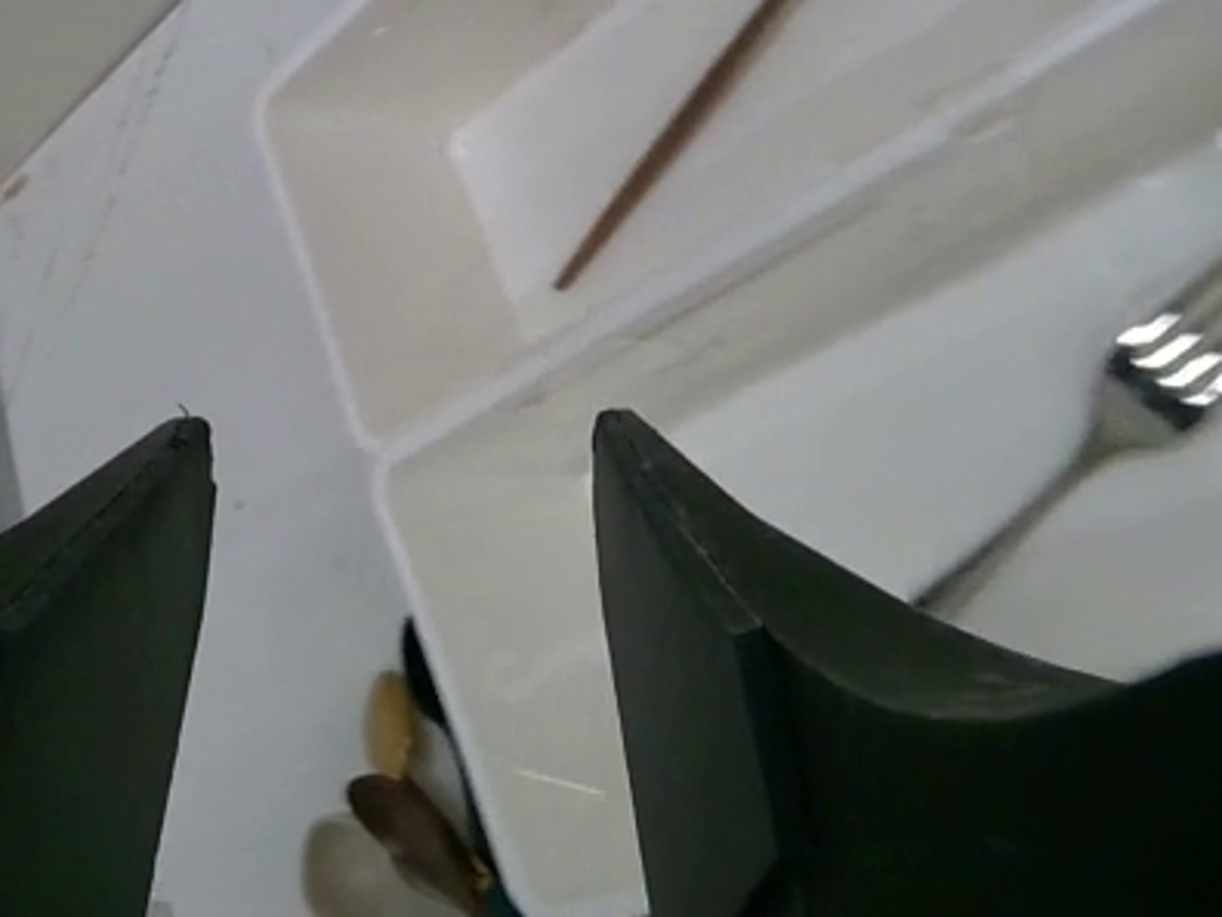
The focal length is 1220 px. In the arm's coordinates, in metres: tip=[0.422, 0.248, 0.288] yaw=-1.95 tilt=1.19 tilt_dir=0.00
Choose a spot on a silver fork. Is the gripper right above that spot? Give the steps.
Silver fork: at (1143, 409)
Where the gripper would land: (1056, 458)
Error right in the picture ≈ 0.024 m
Error up in the picture ≈ 0.012 m
Picture right, in the arm's axes = (cos(yaw), sin(yaw)) = (cos(-1.95), sin(-1.95)) = (-0.370, -0.929)
Picture up, in the arm's axes = (-sin(yaw), cos(yaw)) = (0.929, -0.370)
Move = error right × picture right + error up × picture up = 0.024 × (-0.370, -0.929) + 0.012 × (0.929, -0.370) = (0.002, -0.027) m
New position = tip + move = (0.422, 0.248) + (0.002, -0.027) = (0.424, 0.221) m
Distance to move = √(0.002² + (-0.027)²) = 0.027 m
Lined up (within 0.02 m)? 0.027 ≥ 0.02, so no
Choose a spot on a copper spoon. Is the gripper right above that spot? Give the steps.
Copper spoon: at (748, 44)
Where the gripper would land: (1056, 458)
Error right in the picture ≈ -0.080 m
Error up in the picture ≈ 0.136 m
Picture right, in the arm's axes = (cos(yaw), sin(yaw)) = (cos(-1.95), sin(-1.95)) = (-0.370, -0.929)
Picture up, in the arm's axes = (-sin(yaw), cos(yaw)) = (0.929, -0.370)
Move = error right × picture right + error up × picture up = -0.080 × (-0.370, -0.929) + 0.136 × (0.929, -0.370) = (0.156, 0.024) m
New position = tip + move = (0.422, 0.248) + (0.156, 0.024) = (0.578, 0.272) m
Distance to move = √(0.156² + 0.024²) = 0.158 m
Lined up (within 0.02 m)? 0.158 ≥ 0.02, so no
